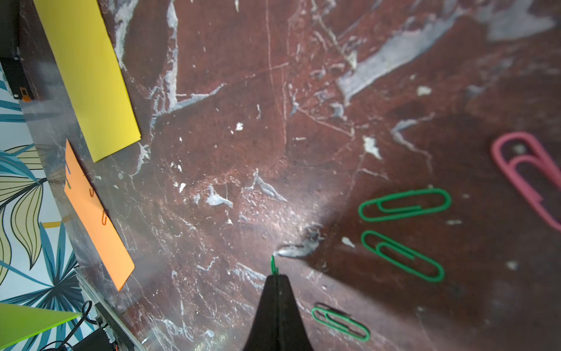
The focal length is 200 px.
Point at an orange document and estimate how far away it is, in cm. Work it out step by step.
Position in the image: (82, 196)
Opposite edges: (66, 165), (127, 278)
Size in the image = sqrt((127 - 66)^2 + (278 - 165)^2) = 128 px
Real size: about 21.0 cm
Depth = focal length * real size / size in the image = 200 * 21.0 / 128 = 32.8 cm
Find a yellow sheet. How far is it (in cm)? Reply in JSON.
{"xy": [71, 18], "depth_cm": 18.5}
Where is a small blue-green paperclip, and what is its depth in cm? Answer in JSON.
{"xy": [330, 322], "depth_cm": 10.5}
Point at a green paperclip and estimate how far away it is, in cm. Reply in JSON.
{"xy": [402, 249], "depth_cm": 7.6}
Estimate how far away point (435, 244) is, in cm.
7.0
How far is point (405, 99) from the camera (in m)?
0.065
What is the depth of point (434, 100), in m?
0.061
